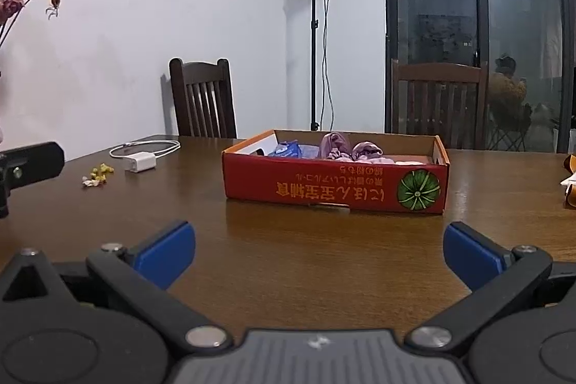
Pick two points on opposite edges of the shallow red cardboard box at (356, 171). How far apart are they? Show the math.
Physical size ≈ 32.6 cm
Edge pixels: (221, 163), (449, 177)
Size in pixels = √((449 - 221)² + (177 - 163)²) = 228 px
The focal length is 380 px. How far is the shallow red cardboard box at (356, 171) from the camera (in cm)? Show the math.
Distance from the camera = focal length · physical size / size in pixels = 380 · 32.6 / 228 = 54.3 cm
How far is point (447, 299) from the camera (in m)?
0.303
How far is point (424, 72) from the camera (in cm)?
148.3
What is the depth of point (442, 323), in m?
0.061
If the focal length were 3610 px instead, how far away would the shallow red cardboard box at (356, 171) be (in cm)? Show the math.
Distance from the camera = focal length · physical size / size in pixels = 3610 · 32.6 / 228 = 516.2 cm
